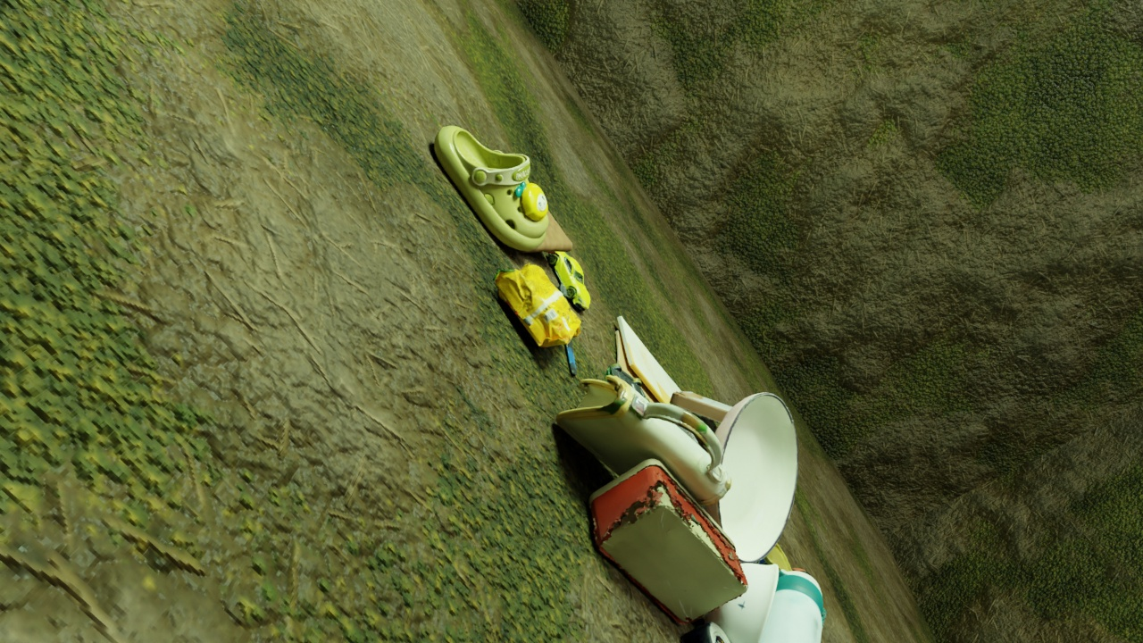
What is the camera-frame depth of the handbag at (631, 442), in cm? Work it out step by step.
Opposite edges: (560, 412), (724, 495)
Physical span across the view ≈ 18.1 cm
Span in pixels = √((724 - 560)² + (495 - 412)²) = 184 px
Focal length ≈ 820 px
Distance from the camera = focal length × physical span / span in pixels = 820 × 18.1 / 184 = 80.7 cm
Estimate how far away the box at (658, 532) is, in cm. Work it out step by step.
Opposite edges: (608, 484), (721, 605)
Physical span across the view ≈ 16.1 cm
Span in pixels = √((721 - 608)² + (605 - 484)²) = 166 px
Distance from the camera = focal length × physical span / span in pixels = 820 × 16.1 / 166 = 79.5 cm
